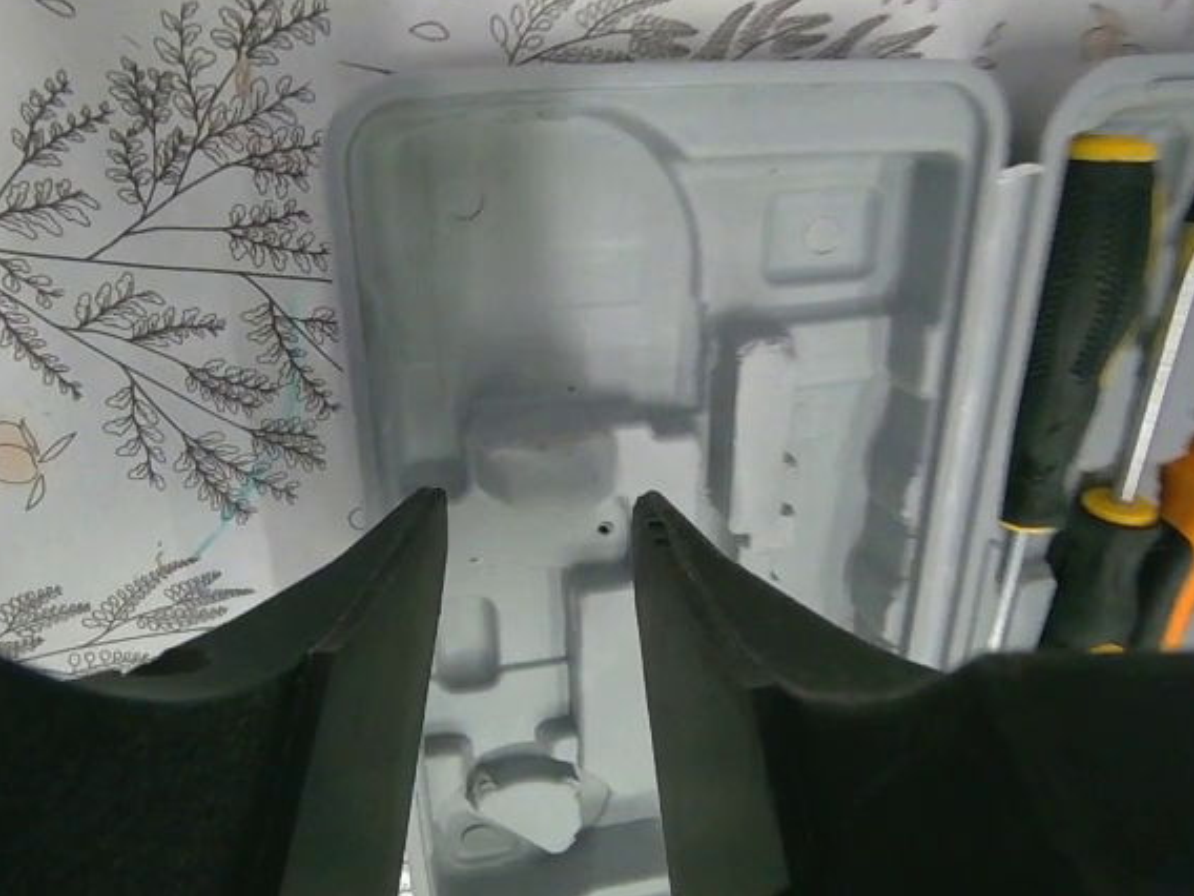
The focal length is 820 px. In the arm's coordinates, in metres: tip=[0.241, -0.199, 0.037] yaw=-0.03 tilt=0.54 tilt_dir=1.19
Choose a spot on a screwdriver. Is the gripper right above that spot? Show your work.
Screwdriver: at (1104, 217)
Spot straight below the gripper: (523, 480)
Gap right in the picture ~ 0.111 m
Gap up in the picture ~ 0.049 m
Picture right, in the arm's axes = (cos(yaw), sin(yaw)) = (cos(-0.03), sin(-0.03)) = (1.000, -0.030)
Picture up, in the arm's axes = (-sin(yaw), cos(yaw)) = (0.030, 1.000)
Move = gap right * picture right + gap up * picture up = 0.111 * (1.000, -0.030) + 0.049 * (0.030, 1.000) = (0.112, 0.046) m
Goal = tip + move = (0.241, -0.199) + (0.112, 0.046) = (0.353, -0.153) m
Distance to move = sqrt(0.112**2 + 0.046**2) = 0.121 m
Lined up (within 0.02 m)? 0.121 >= 0.02, so no
